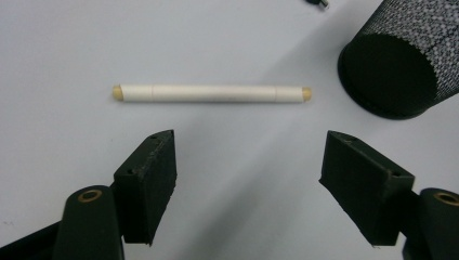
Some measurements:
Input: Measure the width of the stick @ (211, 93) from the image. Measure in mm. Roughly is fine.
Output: Approximately 13 mm.
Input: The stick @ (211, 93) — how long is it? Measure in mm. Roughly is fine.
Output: Approximately 147 mm.
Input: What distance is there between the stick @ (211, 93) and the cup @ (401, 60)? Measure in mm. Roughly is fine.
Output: Approximately 131 mm.
